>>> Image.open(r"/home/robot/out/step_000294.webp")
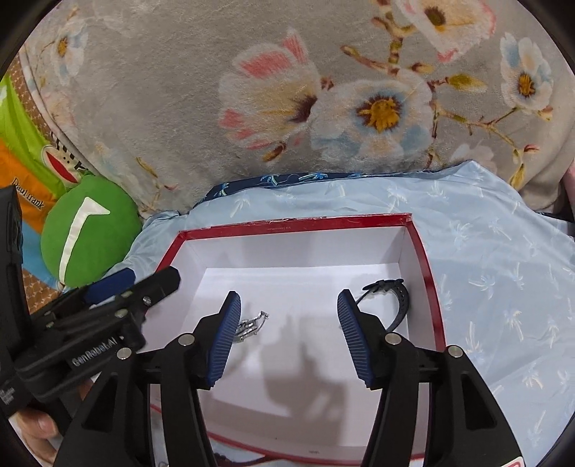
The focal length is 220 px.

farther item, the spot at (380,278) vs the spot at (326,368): the spot at (380,278)
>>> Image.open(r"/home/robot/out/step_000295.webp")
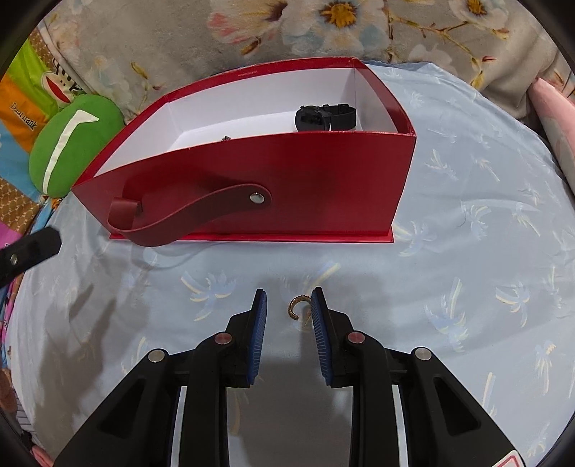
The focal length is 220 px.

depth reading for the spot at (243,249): 180 mm
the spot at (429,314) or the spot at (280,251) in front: the spot at (429,314)
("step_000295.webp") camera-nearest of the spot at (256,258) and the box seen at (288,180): the box seen at (288,180)
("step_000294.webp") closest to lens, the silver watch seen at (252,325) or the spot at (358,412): the spot at (358,412)
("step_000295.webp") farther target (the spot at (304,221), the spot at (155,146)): the spot at (155,146)
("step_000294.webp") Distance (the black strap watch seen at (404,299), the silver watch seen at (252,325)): 190 mm
